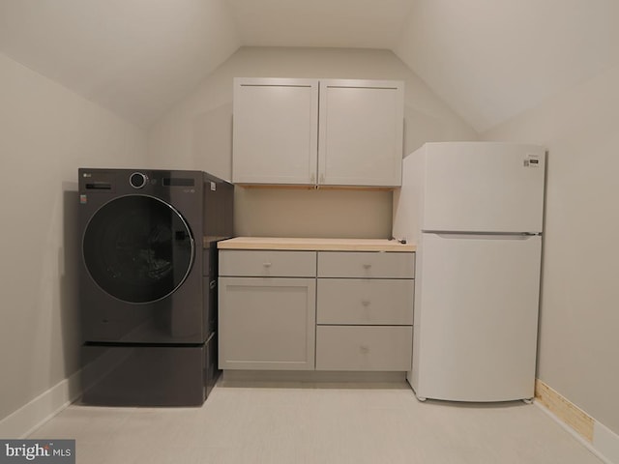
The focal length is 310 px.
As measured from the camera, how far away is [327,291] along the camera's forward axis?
5.99ft

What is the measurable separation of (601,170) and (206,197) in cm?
188

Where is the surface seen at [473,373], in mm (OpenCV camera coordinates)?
(893, 772, 1669)

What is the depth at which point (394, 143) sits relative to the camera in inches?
80.4

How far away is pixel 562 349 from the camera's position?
1549 millimetres

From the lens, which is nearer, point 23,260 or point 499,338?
point 23,260

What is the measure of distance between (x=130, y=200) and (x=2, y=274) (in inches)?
23.1

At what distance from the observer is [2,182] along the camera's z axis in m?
1.29

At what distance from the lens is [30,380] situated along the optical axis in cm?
144

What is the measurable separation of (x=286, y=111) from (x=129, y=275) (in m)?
1.36

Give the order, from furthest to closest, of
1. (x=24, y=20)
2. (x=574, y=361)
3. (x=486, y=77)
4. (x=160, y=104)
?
(x=160, y=104), (x=486, y=77), (x=574, y=361), (x=24, y=20)

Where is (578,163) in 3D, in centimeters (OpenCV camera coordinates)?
(128, -32, 146)

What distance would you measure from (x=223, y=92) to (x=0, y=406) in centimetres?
223

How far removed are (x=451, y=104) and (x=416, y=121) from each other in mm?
280

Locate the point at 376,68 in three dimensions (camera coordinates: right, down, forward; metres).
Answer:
(0.52, -1.28, 2.39)

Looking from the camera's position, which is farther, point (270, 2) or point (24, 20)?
point (270, 2)

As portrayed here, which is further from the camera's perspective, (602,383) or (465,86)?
(465,86)

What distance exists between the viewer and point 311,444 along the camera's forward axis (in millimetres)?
1402

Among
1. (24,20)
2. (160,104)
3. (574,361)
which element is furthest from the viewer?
(160,104)

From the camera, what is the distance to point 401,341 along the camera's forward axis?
71.9 inches

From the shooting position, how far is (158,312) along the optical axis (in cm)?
164

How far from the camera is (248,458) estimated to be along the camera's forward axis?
1.31 metres

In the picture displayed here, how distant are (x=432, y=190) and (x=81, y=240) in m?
1.86
